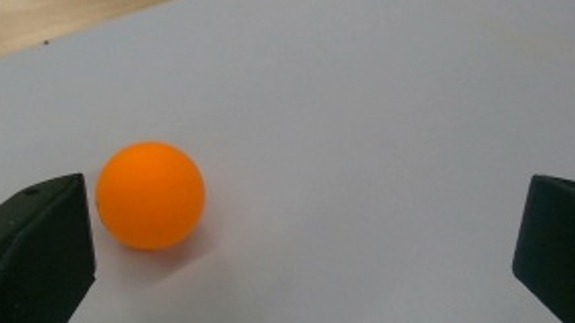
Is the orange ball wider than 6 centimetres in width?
no
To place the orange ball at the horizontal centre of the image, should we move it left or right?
right
